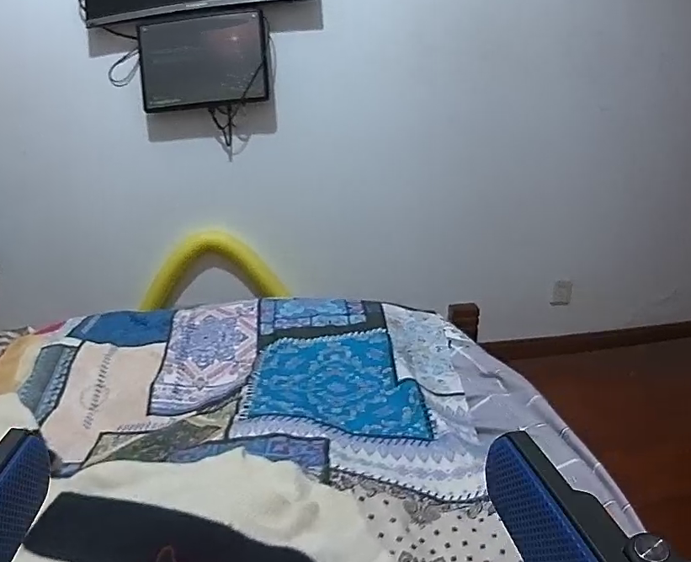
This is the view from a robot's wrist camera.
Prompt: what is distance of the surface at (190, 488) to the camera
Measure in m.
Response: 0.46 m

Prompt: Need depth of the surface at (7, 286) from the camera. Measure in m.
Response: 1.66 m

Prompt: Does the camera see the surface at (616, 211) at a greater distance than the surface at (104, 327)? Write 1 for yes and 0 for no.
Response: 1

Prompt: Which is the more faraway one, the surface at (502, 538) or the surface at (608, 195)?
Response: the surface at (608, 195)

